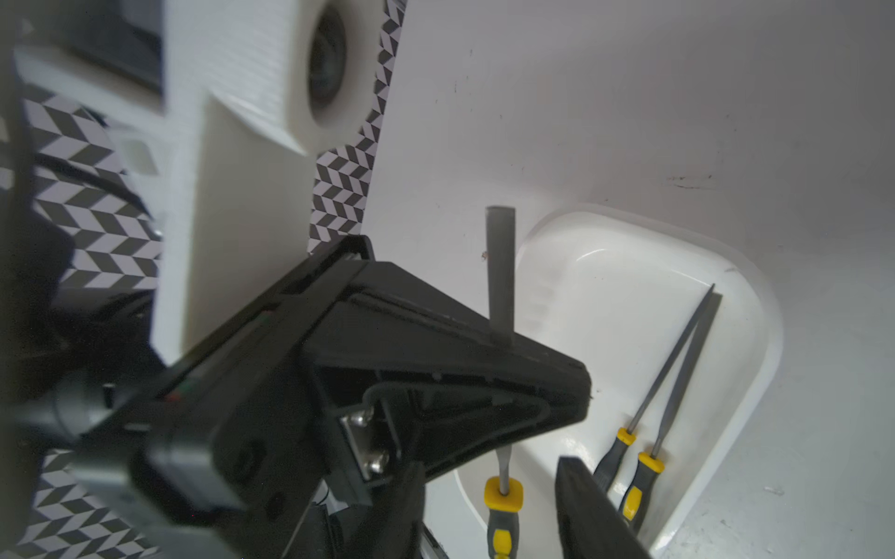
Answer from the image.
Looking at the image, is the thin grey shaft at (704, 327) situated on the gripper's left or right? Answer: right
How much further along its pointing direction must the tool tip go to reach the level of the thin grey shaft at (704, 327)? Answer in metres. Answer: 0.118
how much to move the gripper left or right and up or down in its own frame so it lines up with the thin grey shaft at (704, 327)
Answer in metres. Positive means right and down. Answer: (0.166, 0.030)
